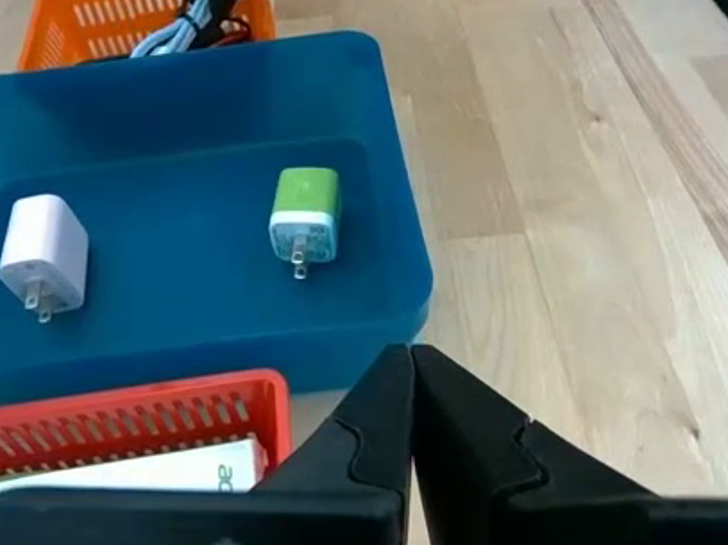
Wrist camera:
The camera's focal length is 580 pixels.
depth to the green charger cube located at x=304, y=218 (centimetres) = 28.0
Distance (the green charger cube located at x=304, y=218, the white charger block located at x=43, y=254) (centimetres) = 12.3
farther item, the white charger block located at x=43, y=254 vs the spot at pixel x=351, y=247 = spot at pixel x=351, y=247
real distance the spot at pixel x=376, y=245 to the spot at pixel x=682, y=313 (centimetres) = 15.1
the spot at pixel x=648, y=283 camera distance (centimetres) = 29.0
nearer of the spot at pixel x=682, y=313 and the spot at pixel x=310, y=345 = spot at pixel x=310, y=345
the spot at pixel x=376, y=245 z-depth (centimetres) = 31.1
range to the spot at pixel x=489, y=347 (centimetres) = 27.3
